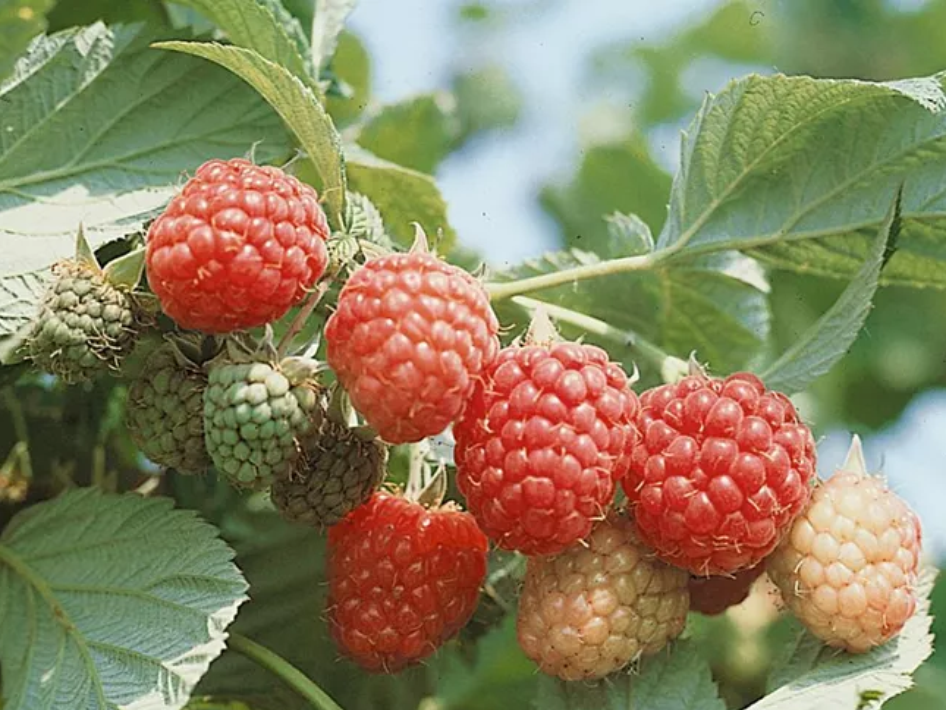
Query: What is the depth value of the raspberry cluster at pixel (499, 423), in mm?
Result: 242 millimetres.
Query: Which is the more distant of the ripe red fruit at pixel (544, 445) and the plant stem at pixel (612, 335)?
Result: The plant stem.
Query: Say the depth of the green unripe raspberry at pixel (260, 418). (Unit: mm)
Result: 231 millimetres.
